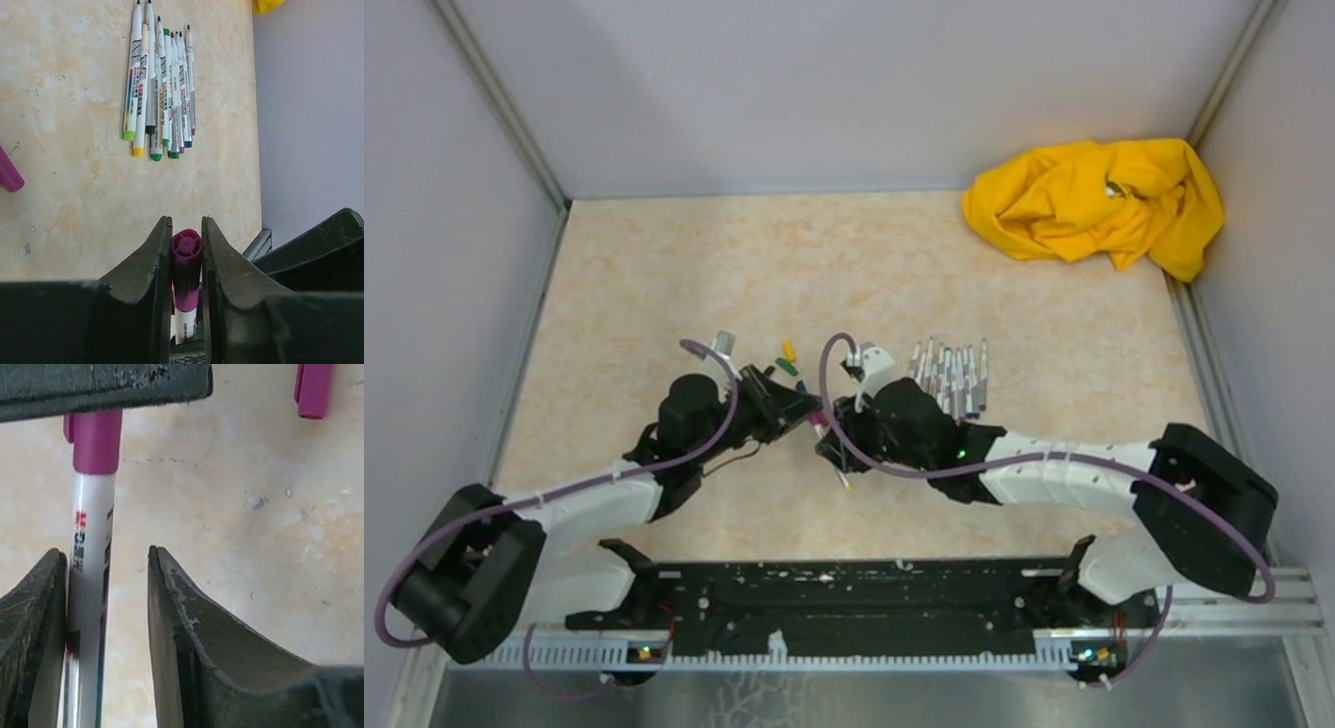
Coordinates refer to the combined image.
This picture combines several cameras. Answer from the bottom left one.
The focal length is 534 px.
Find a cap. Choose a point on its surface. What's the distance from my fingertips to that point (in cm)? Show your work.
Where the fingertips would meet: pixel (109, 559), depth ≈ 14.9 cm
Cap: pixel (96, 442), depth ≈ 12.2 cm
Ahead = object depth − fingertip depth = 12.2 − 14.9 = -2.7 cm
Right of the fingertips ≈ -0.2 cm
Down from the fingertips ≈ -3.0 cm
Distance = √(ahead² + right² + down²) = √((-2.7)² + (-0.2)² + (-3.0)²) = 4.0 cm
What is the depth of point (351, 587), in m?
0.21
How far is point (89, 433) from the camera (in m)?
0.12
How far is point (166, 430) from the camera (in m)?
0.25
